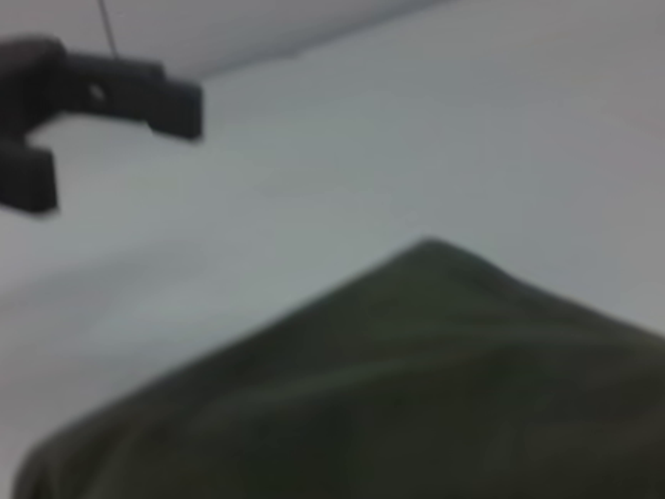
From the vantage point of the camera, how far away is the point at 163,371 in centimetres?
39.0

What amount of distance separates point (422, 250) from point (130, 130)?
1.281 feet

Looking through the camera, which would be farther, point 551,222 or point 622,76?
point 622,76

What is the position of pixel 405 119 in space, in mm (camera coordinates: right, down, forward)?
(51, -92, 666)

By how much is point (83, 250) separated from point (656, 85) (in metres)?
0.386

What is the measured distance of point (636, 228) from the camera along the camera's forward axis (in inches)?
17.53

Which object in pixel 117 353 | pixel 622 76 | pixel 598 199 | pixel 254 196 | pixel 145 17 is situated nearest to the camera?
pixel 117 353

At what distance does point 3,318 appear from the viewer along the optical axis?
469 mm

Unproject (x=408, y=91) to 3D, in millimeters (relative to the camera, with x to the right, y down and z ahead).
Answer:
(58, -121, 728)

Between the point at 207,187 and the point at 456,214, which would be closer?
the point at 456,214

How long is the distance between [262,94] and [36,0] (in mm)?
209

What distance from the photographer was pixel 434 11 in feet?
3.239

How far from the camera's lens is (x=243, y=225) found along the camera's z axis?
528 millimetres

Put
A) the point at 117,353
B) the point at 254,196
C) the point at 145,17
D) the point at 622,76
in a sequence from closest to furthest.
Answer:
the point at 117,353, the point at 254,196, the point at 622,76, the point at 145,17

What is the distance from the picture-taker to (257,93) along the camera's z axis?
2.656 feet

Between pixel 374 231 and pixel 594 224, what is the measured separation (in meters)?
0.109

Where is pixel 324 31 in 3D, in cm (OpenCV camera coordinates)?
(-0.9, -22.0, 95.5)

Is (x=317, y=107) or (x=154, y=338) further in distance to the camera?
(x=317, y=107)

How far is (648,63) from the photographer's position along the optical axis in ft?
2.243

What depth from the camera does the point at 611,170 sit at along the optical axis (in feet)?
1.692

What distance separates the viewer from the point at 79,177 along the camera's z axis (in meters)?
0.671

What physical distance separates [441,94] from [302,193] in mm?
194

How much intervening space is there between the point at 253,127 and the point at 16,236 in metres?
0.213
